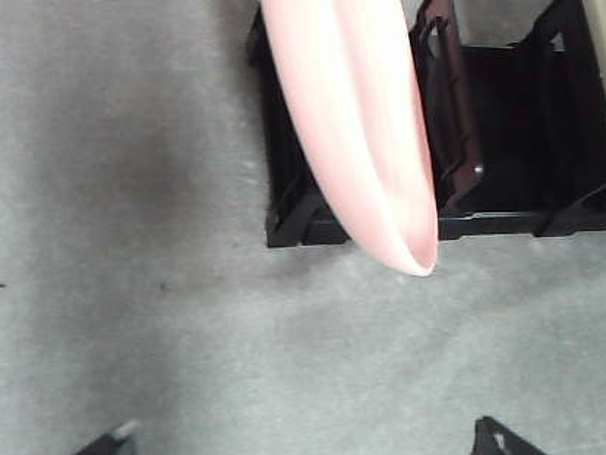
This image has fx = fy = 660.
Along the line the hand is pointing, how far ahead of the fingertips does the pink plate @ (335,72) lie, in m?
0.113 m
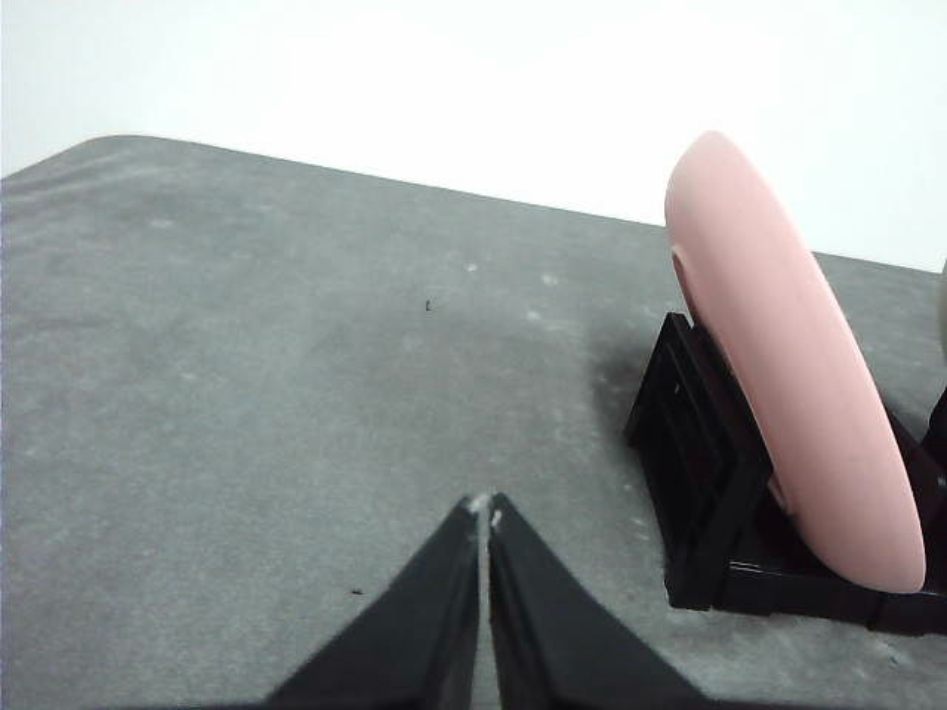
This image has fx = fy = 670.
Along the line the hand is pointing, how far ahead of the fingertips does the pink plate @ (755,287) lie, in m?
0.100 m
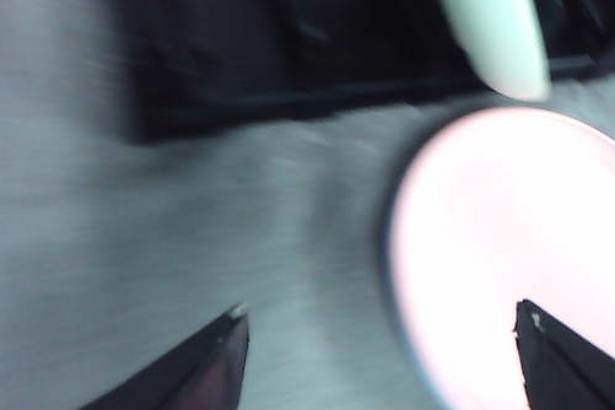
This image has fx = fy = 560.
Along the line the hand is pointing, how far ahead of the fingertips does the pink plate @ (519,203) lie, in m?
0.214 m
